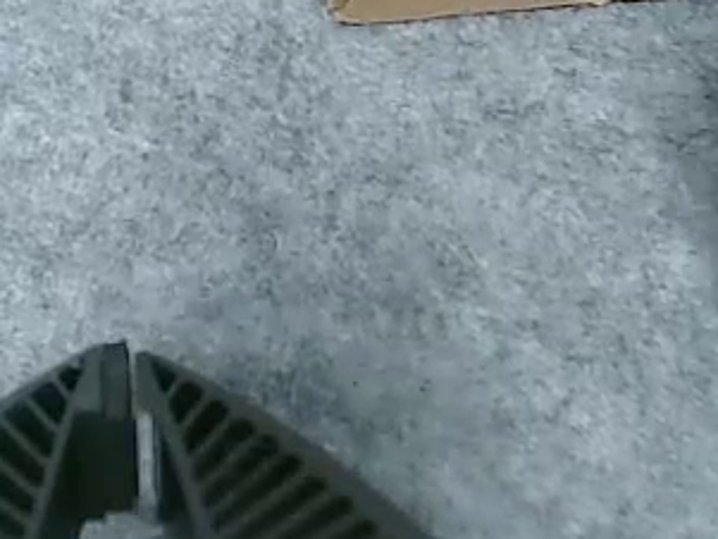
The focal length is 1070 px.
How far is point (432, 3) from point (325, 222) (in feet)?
0.196

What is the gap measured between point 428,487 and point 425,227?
0.169 ft

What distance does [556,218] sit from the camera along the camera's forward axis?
0.230 metres

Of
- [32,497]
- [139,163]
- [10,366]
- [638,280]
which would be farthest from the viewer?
[638,280]

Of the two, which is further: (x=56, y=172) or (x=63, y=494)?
(x=56, y=172)

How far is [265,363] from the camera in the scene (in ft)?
0.641

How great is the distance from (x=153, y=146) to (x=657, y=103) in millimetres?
117

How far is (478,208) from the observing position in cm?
22.5

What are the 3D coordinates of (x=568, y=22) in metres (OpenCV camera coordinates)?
(0.048, -0.057, 0.256)

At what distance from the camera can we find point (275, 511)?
0.104m

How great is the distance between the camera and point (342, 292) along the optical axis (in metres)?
0.206

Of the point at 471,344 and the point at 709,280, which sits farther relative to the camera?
the point at 709,280

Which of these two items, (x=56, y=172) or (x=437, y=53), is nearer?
(x=56, y=172)

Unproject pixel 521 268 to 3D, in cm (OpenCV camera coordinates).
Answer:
(3.2, 0.0, 22.2)

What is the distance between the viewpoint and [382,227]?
215 mm

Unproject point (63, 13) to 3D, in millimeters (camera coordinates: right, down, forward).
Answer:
(-60, -53, 213)

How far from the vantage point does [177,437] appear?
0.376ft

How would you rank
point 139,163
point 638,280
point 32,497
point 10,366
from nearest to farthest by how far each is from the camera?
point 32,497
point 10,366
point 139,163
point 638,280

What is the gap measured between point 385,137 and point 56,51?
70 millimetres

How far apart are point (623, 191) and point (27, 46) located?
0.128 m

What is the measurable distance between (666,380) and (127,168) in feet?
0.367

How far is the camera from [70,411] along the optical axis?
0.118 metres

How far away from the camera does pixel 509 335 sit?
0.215 m
